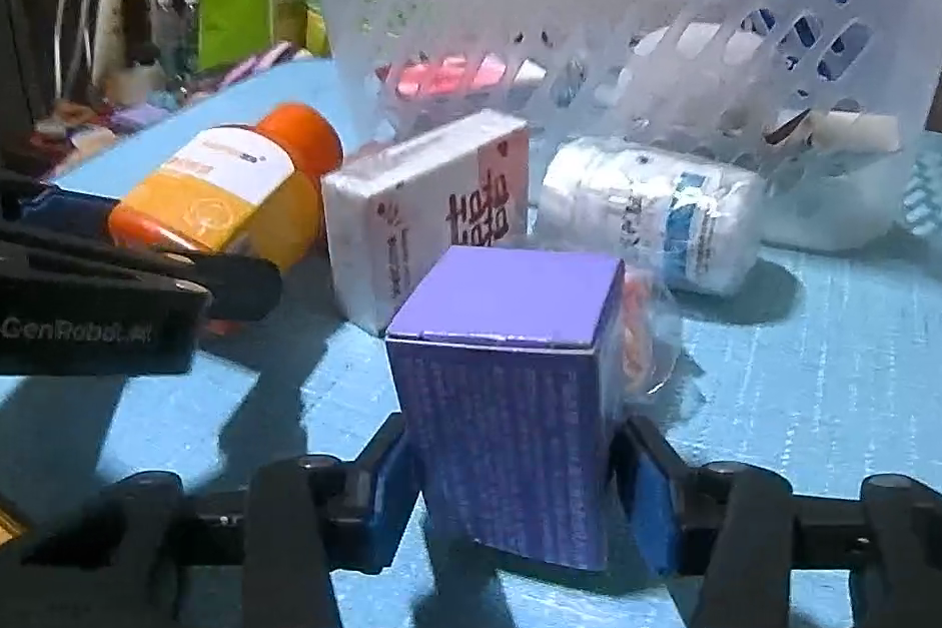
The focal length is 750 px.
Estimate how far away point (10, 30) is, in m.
1.989
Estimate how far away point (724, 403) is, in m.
0.200
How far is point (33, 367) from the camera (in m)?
0.112
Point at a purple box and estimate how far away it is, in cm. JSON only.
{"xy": [515, 387], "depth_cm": 11.9}
